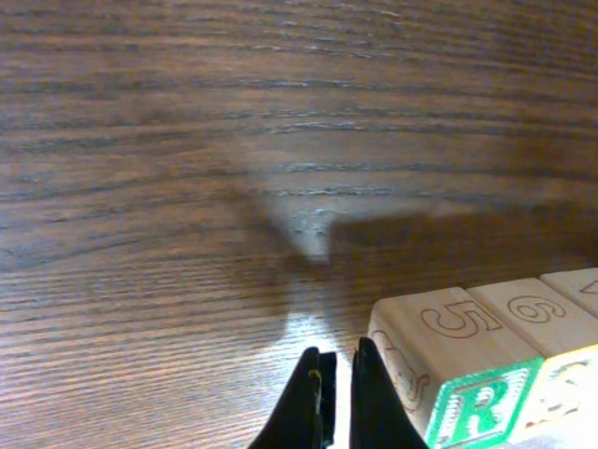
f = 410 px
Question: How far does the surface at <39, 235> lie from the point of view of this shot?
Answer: 7.5 cm

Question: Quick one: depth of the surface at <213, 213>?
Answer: 8.4 cm

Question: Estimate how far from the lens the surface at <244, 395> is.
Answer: 10.7 cm

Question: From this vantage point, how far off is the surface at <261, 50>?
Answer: 7.3 cm

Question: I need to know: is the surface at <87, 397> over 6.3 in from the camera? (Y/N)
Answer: N

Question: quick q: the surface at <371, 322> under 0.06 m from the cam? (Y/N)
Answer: N

